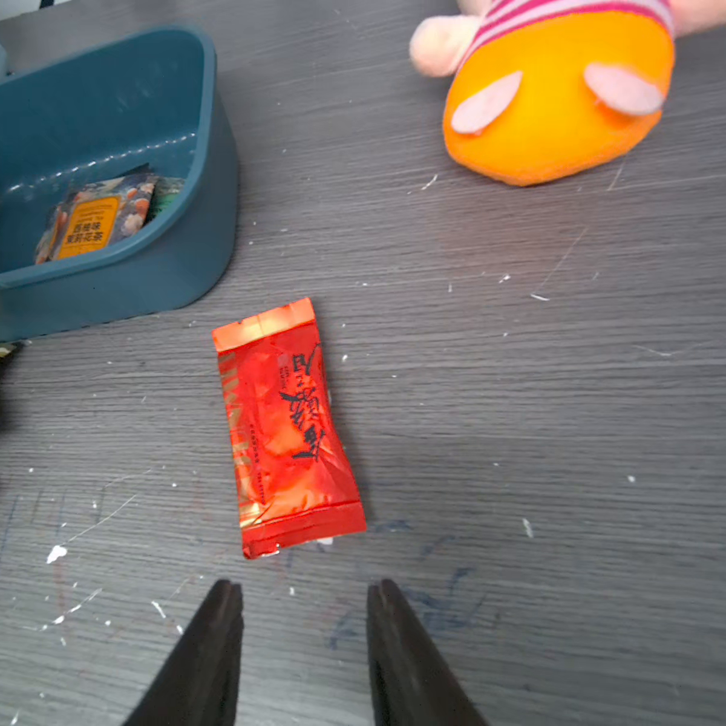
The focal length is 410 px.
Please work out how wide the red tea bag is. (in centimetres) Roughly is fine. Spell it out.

five centimetres

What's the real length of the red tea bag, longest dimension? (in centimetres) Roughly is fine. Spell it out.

ten centimetres

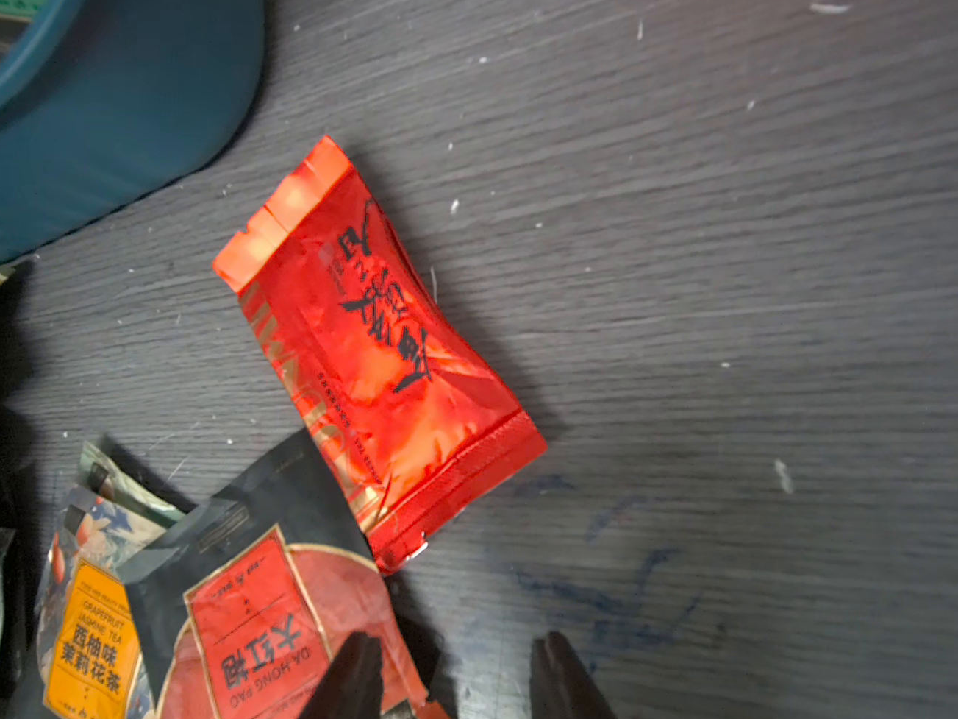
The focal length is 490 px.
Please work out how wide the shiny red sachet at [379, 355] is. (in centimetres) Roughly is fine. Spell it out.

five centimetres

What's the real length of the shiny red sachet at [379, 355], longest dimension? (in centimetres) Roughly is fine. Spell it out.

ten centimetres

